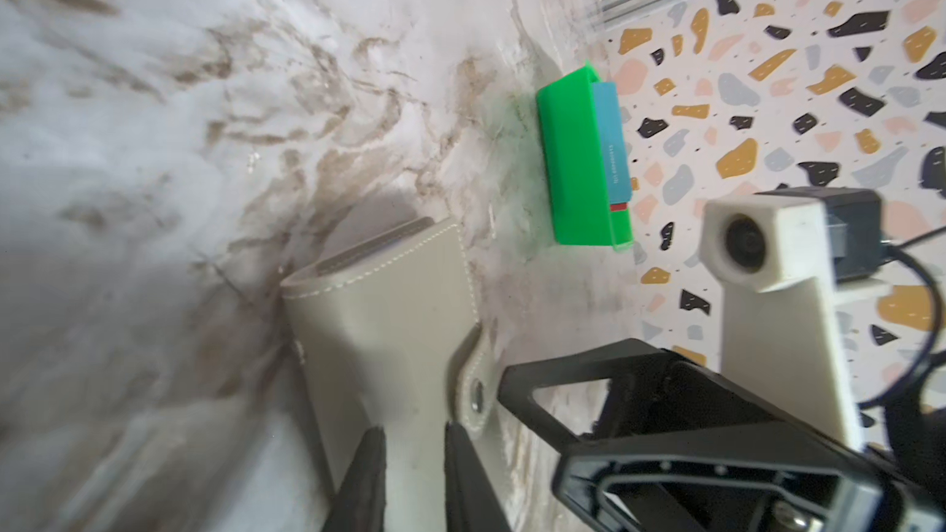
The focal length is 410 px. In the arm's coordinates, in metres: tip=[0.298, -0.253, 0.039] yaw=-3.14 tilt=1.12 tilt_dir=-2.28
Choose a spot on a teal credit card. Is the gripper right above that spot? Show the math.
Teal credit card: pixel (608, 111)
Where the gripper would land: (334, 444)
Error right in the picture ≈ 0.228 m
Error up in the picture ≈ 0.182 m
Picture right, in the arm's axes = (cos(yaw), sin(yaw)) = (cos(-3.14), sin(-3.14)) = (-1.000, -0.002)
Picture up, in the arm's axes = (-sin(yaw), cos(yaw)) = (0.002, -1.000)
Move = error right * picture right + error up * picture up = 0.228 * (-1.000, -0.002) + 0.182 * (0.002, -1.000) = (-0.228, -0.182) m
New position = tip + move = (0.298, -0.253) + (-0.228, -0.182) = (0.070, -0.435) m
Length of the move = sqrt((-0.228)^2 + (-0.182)^2) = 0.292 m
Lined up (within 0.02 m)? 0.292 >= 0.02, so no
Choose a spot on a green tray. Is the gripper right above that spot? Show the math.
Green tray: pixel (588, 224)
Where the gripper would land: (334, 444)
Error right in the picture ≈ 0.215 m
Error up in the picture ≈ 0.100 m
Picture right, in the arm's axes = (cos(yaw), sin(yaw)) = (cos(-3.14), sin(-3.14)) = (-1.000, -0.002)
Picture up, in the arm's axes = (-sin(yaw), cos(yaw)) = (0.002, -1.000)
Move = error right * picture right + error up * picture up = 0.215 * (-1.000, -0.002) + 0.100 * (0.002, -1.000) = (-0.215, -0.100) m
New position = tip + move = (0.298, -0.253) + (-0.215, -0.100) = (0.083, -0.353) m
Length of the move = sqrt((-0.215)^2 + (-0.100)^2) = 0.237 m
Lined up (within 0.02 m)? 0.237 >= 0.02, so no
